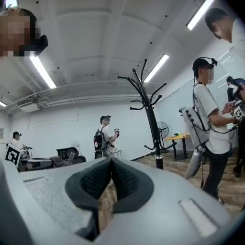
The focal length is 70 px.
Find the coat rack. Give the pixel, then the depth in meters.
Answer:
(149, 112), 0.524 meters

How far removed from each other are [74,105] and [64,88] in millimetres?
853

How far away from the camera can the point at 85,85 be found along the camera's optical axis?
256.3 centimetres

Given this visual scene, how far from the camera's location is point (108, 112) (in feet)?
10.225

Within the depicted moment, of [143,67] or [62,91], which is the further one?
[62,91]

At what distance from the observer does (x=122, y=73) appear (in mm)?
2894

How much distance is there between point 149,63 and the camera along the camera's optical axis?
2.546 meters

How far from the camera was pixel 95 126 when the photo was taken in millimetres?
2815

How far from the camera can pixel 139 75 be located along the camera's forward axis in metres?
3.244

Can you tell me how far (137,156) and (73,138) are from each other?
2.837 meters

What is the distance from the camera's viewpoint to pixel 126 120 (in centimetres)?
331.0

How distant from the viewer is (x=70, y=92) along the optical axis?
8.099ft

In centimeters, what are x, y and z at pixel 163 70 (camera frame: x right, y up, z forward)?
(188.8, 222.0, 259.6)

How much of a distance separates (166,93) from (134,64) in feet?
6.355

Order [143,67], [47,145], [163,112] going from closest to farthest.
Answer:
1. [143,67]
2. [47,145]
3. [163,112]

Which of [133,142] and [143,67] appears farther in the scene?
[133,142]

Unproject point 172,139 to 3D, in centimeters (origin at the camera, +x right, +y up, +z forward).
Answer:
(162.0, -55.9, 210.8)

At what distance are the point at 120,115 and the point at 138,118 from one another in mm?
882
